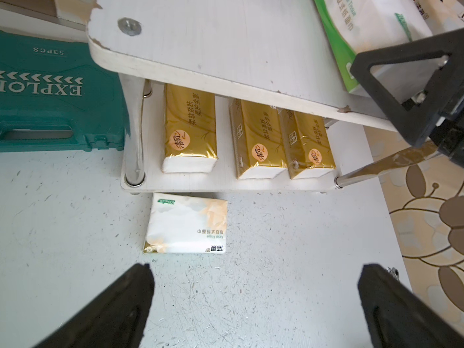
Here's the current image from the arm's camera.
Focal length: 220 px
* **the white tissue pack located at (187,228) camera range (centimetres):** 37.0
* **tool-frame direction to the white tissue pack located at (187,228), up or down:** down
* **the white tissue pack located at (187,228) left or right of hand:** left
